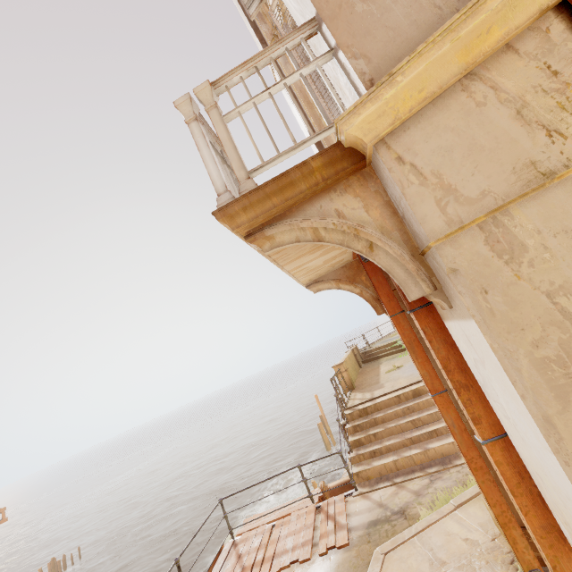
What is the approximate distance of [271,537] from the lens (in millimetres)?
6500

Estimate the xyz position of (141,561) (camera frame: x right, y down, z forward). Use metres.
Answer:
(-12.43, 23.74, 24.62)

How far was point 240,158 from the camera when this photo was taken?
2164 mm

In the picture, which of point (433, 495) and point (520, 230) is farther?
point (433, 495)

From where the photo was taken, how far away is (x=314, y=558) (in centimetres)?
537

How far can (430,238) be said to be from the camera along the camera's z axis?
5.38 ft

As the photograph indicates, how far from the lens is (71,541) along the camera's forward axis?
39.3 metres

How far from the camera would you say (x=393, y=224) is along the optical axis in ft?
6.32

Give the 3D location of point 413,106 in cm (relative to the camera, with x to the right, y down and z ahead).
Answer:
(73, -103, 164)

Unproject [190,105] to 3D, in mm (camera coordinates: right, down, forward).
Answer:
(-775, -1466, 2328)

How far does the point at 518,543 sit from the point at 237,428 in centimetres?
7487

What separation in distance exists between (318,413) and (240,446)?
14.9 m

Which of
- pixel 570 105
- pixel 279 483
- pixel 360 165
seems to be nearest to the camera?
pixel 570 105

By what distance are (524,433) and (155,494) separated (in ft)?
185

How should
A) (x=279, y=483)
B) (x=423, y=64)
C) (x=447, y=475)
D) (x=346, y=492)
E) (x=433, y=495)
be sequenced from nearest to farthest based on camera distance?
(x=423, y=64)
(x=433, y=495)
(x=447, y=475)
(x=346, y=492)
(x=279, y=483)

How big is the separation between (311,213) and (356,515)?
681 cm

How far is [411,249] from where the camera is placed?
188 centimetres

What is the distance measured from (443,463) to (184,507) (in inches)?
1472

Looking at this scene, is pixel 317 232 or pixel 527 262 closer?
pixel 527 262

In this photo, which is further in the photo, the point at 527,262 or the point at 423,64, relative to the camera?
the point at 423,64

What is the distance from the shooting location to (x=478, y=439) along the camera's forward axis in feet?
7.20

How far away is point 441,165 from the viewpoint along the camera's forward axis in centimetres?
160

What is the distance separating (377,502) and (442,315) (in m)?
6.09
